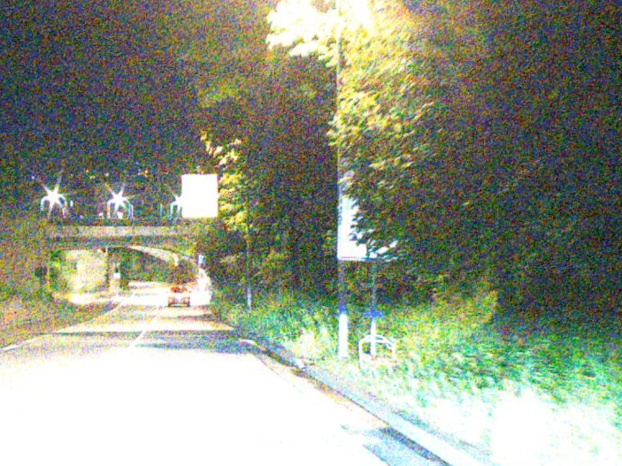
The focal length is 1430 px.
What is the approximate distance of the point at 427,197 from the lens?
55.1 feet

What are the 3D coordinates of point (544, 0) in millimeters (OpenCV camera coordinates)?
(2485, -2368, 15599)

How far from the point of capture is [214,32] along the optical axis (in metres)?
39.4

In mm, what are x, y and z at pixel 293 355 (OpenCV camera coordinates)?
(-412, 2641, 32410)

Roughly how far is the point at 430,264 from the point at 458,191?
84.1 inches

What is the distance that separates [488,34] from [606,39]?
371 centimetres

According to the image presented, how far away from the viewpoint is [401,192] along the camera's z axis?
53.7ft

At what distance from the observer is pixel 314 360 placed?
2866 centimetres

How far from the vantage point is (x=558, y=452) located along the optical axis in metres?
10.4

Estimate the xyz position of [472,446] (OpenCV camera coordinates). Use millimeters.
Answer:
(1446, 1826, 12878)

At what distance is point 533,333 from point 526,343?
460 millimetres

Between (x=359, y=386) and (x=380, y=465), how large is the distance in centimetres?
782

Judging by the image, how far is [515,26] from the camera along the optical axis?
1738 cm

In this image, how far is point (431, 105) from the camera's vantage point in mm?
18715

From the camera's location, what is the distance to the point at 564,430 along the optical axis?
11404 millimetres

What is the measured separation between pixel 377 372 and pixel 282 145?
25229 millimetres

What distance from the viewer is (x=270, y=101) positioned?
47.1 metres

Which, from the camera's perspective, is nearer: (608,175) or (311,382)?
(608,175)

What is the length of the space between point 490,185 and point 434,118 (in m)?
1.41
